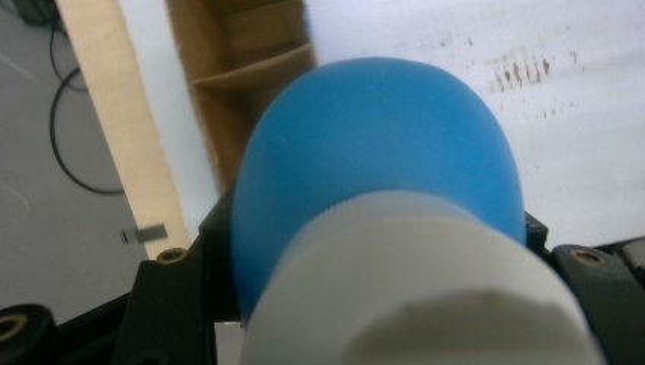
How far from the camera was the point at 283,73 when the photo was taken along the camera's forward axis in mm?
292

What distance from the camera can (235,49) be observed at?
388 millimetres

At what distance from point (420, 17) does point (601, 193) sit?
1.041ft

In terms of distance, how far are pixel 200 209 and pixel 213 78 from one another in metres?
0.235

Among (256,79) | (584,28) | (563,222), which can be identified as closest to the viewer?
(256,79)

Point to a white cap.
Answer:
(425, 289)

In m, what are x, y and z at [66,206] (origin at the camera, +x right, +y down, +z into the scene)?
(-0.791, 0.075, 1.012)

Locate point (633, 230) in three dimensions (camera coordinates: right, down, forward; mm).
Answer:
(400, 62, 419)

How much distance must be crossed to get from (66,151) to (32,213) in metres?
0.234

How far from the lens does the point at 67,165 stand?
0.991m

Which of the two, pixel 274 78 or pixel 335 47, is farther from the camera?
pixel 335 47

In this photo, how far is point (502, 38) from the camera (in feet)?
1.269

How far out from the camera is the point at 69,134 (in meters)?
0.975

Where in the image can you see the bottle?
(381,143)

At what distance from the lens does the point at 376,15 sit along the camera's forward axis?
0.387m

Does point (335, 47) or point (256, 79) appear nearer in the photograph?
point (256, 79)

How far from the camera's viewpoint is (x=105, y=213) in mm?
1018

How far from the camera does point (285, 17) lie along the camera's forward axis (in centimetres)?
38.7

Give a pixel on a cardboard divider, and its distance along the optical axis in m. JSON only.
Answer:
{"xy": [254, 69], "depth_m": 0.249}

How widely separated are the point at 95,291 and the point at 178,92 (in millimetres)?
982
